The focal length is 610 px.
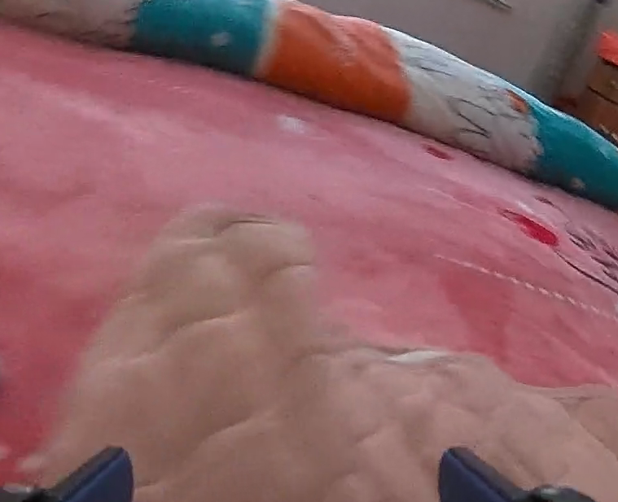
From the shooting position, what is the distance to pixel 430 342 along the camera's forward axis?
41.2 cm

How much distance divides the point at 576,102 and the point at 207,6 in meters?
1.884

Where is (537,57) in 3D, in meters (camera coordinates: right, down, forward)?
(0.957, -0.831, 2.364)

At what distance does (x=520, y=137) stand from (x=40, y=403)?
94.0 centimetres

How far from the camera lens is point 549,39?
2326 mm

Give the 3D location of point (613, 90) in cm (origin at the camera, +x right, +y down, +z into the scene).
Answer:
(114.2, -62.9, 205.6)

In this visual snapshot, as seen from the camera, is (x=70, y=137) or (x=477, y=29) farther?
(x=477, y=29)

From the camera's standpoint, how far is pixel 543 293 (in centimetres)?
56.6

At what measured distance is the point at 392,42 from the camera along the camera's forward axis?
40.59 inches

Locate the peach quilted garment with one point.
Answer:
(356, 445)

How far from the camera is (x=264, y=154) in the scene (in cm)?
61.8

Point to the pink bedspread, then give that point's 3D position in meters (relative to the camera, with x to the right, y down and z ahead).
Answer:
(145,168), at (-0.137, -0.071, 0.500)

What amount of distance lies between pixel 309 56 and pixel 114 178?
0.539 meters

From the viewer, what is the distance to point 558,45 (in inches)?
91.34

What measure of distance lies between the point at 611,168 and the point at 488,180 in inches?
14.02

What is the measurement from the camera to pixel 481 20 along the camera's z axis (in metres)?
2.275

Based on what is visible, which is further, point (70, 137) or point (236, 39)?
point (236, 39)

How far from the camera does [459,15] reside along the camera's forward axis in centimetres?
226.1

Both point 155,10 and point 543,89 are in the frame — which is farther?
point 543,89
